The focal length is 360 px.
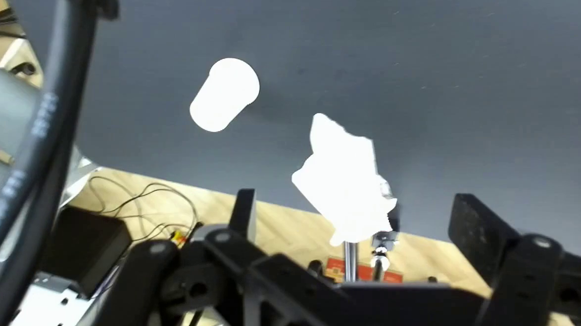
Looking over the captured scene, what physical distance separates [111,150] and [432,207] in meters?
0.721

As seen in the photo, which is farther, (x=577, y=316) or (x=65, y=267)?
(x=65, y=267)

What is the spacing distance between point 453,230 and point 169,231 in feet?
8.195

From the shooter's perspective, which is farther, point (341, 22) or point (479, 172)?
point (479, 172)

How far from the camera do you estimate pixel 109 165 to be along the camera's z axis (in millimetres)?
890

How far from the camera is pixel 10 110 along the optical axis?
1.202 m

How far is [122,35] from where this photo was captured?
25.05 inches

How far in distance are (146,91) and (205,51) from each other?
171 mm

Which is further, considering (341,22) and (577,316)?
(341,22)

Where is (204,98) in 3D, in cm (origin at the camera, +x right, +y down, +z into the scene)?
(-13.2, -9.9, 55.4)

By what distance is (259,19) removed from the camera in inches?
21.84

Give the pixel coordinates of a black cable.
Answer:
[32,145]

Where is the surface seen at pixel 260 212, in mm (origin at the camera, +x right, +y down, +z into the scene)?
(-173, 279, 2055)

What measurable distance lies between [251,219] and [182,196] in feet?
7.100

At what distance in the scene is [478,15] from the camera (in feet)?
1.564

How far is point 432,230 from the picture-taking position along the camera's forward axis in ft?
2.447

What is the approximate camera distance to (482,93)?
1.778 ft

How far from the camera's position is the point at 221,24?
576mm
